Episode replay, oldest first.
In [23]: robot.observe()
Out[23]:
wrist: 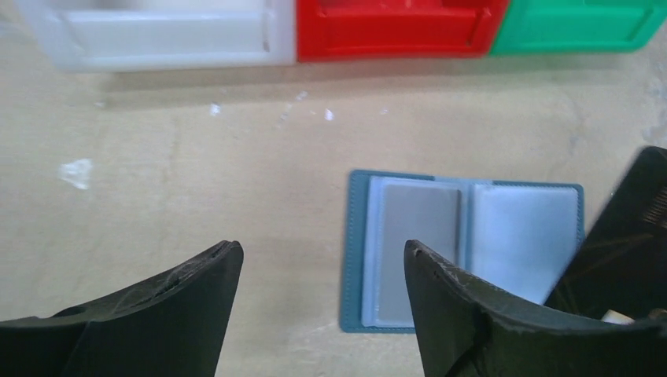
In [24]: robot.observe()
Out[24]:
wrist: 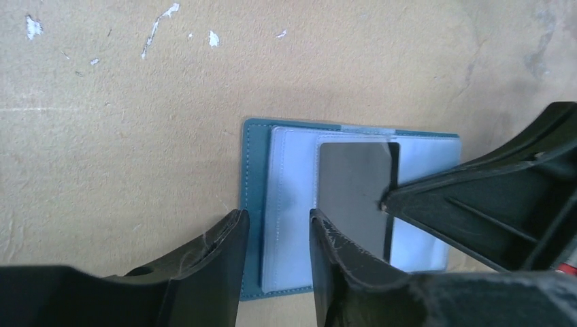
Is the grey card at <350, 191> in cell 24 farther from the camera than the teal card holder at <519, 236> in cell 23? no
